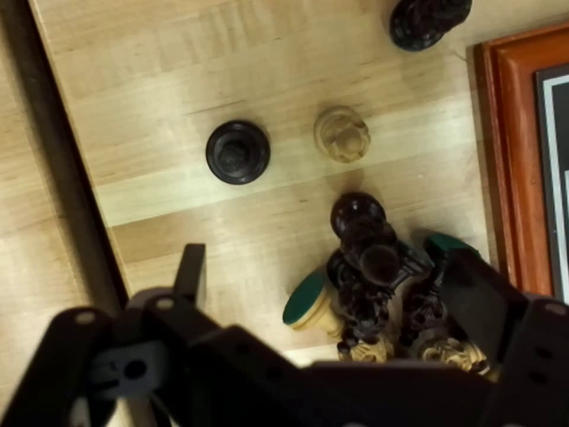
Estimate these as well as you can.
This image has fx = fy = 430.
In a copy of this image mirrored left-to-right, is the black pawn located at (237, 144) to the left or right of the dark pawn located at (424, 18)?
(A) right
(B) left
(A) right
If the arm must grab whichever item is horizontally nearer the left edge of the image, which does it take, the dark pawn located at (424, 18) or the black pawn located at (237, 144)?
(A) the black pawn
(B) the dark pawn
(A) the black pawn
